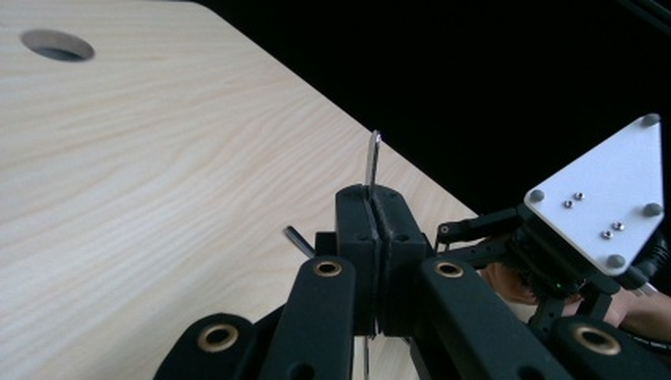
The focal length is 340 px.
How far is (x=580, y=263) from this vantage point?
19.9cm

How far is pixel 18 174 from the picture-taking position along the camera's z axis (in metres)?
0.20

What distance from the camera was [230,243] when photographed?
0.24m

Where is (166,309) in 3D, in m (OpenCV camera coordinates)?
(-0.095, 0.067, 0.193)

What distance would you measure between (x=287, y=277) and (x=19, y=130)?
0.20 metres

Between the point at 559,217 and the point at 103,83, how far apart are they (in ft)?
1.15

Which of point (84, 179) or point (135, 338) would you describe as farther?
point (84, 179)

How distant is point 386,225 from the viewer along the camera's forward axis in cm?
8.5

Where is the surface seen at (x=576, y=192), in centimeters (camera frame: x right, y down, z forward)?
(12.7, 0.1, 18.0)

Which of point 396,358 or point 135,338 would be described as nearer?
point 135,338

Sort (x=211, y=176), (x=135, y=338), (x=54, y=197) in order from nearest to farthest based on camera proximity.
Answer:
(x=135, y=338) < (x=54, y=197) < (x=211, y=176)

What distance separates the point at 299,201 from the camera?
12.13 inches

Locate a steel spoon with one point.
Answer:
(372, 159)

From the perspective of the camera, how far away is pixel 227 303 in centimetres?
21.2

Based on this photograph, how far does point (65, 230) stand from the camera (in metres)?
0.20

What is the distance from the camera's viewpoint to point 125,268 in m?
0.20

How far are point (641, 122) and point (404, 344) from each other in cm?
20.2

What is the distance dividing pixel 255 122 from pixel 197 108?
0.192 feet
